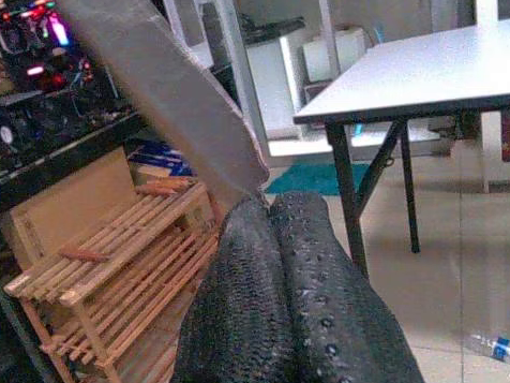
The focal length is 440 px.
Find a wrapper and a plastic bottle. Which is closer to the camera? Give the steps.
Wrapper: pixel (145, 53), depth ≈ 10.0 cm
Plastic bottle: pixel (507, 349), depth ≈ 103.6 cm
Comparison: 10.0 < 103.6
Answer: wrapper
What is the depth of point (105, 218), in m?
1.23
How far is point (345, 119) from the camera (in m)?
0.77
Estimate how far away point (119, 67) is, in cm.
10.1
